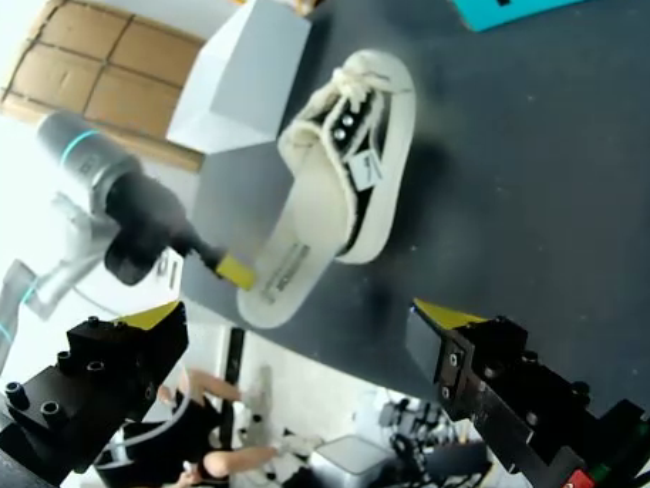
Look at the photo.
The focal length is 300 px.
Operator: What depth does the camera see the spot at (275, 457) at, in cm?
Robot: approximately 133.0 cm
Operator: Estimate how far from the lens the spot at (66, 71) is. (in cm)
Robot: approximately 91.2 cm
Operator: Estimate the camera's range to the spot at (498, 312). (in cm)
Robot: approximately 21.7 cm
